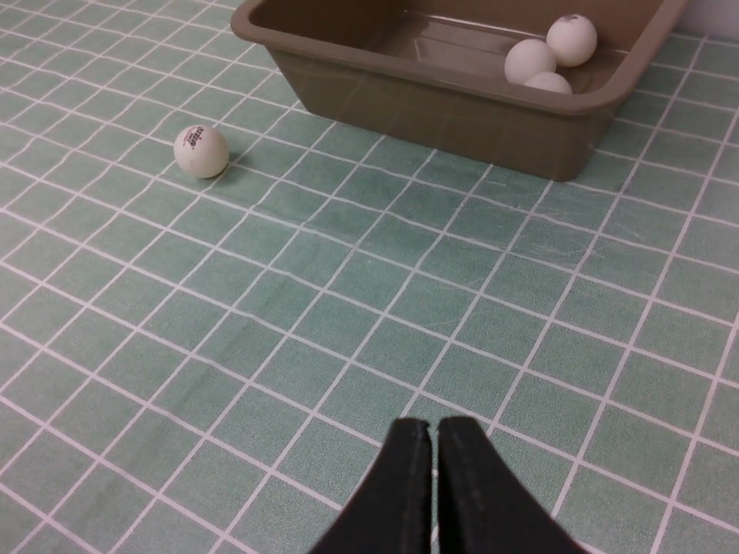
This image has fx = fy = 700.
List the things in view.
White balls, a brown tray, a green gridded surface, dark gripper fingers
Estimate how far from the lens the spot at pixel (319, 529) is. (in inches) Tell me briefly.
The depth is 14.4in.
For the loose ball at (202, 152) and the spot at pixel (720, 455), which is farther from the camera? Tell me briefly.
Farther: the loose ball at (202, 152)
Find the depth of the box at (439, 85). (in inches) Tell me briefly.
Looks like 18.0in.
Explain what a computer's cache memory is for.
It keeps frequently used data close to the processor so it can be reached faster.
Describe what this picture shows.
A dark gripper points at a green surface with a grid of pale lines, where one white ball lies near a brown tray holding more white balls.
